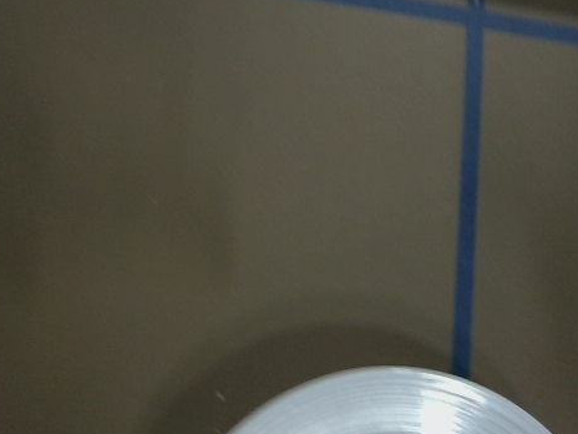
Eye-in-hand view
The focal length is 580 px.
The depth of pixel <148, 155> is 30.6 centimeters.
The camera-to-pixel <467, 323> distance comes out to 31.3 centimeters.
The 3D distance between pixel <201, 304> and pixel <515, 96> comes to 20.9 centimeters.
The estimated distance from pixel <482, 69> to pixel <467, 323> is 14.2 centimeters.
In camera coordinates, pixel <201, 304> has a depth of 30.2 centimeters.
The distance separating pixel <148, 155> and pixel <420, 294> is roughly 16.3 centimeters.
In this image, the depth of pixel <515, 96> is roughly 32.7 centimeters.
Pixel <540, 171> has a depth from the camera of 32.5 centimeters.
